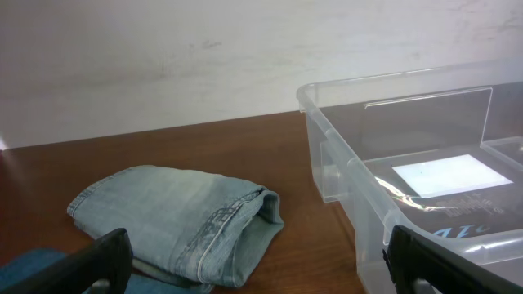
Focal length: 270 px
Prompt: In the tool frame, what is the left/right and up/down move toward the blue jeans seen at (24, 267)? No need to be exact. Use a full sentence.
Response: Lining the jaws up with the blue jeans seen at (24, 267) requires a translation of 21 cm left and 13 cm down.

